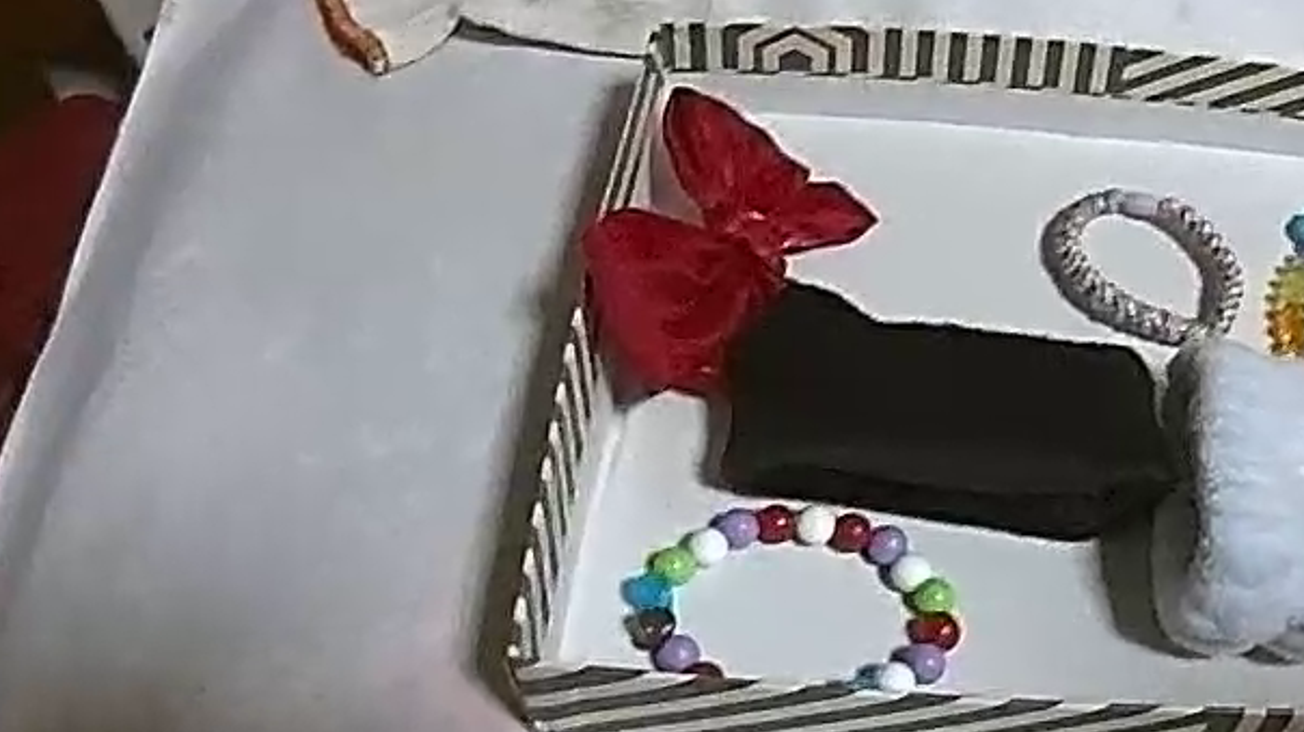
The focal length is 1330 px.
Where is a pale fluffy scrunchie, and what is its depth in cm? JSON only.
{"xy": [1264, 560], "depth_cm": 28.2}
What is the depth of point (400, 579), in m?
0.321
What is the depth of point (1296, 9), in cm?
48.6
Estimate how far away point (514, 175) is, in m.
0.412
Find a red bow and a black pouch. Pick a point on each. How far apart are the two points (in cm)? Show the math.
Red bow: pixel (676, 288), depth ≈ 33.7 cm
Black pouch: pixel (951, 424), depth ≈ 31.4 cm
Gap in the image plane ≈ 7.6 cm
Depth gap = 33.7 − 31.4 = 2.3 cm
Straight-line distance = √(gap in the image plane² + depth gap²) = √(7.6² + 2.3²) = 7.9 cm
